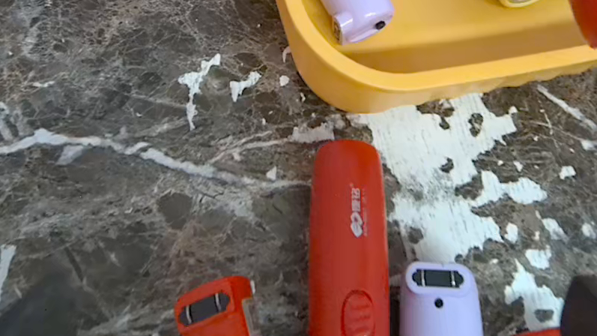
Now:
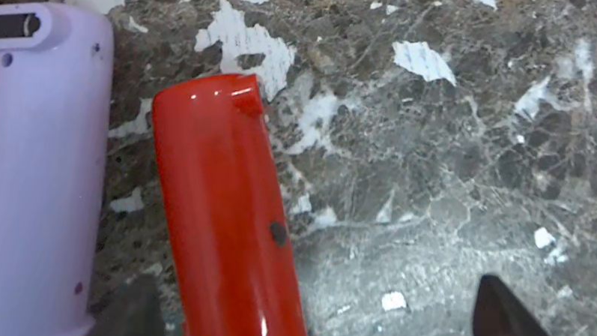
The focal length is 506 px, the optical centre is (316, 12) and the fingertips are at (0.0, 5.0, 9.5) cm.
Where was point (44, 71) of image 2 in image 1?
[467, 313]
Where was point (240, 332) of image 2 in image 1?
out of view
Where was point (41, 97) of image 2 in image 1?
[468, 331]
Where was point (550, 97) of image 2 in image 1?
out of view
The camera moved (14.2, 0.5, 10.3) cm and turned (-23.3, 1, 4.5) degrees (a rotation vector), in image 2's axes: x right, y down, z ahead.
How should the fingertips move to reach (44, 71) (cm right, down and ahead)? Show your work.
In image 1: (467, 313)
Lens distortion: small
With the camera's turn undone = (467, 313) rotated by (23.3, -1, -4.5) degrees = (451, 67)
Disparity in x = 451 − 44 = 407 px
Pixels from centre = 451 − 316 = 135 px
Depth = (focal length × move right − pixels from centre × move ahead) / disparity = (506 × 14.2 − 135 × 10.3) / 407 = (7185.2 − 1390.5) / 407 = 5794.7 / 407 = 14.2 cm
Right of the camera = (x − centre x) × depth / focal length = (44 − 316) × 14.2 / 506 = -7.6 cm
Down from the camera = (y − centre y) × depth / focal length = (71 − 12) × 14.2 / 506 = 1.7 cm
From the fingertips = (right, down, depth) − fingertips = (-7.6, 1.7, 14.2) − (0.0, 5.0, 9.5) = (-7.6, -3.3, 4.7) cm
Would closing now pinch that exact spot? no
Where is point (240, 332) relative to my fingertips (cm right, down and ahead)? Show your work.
In image 1: out of view, so can't triangulate
Estimated depth ≈ 14.3 cm
Right of the camera ≈ -2.1 cm
Down from the camera ≈ 8.5 cm
From the fingertips = (right, down, depth) − fingertips = (-2.1, 8.5, 14.3) − (0.0, 5.0, 9.5) = (-2.1, 3.5, 4.8) cm
Would closing now pinch that exact spot? no
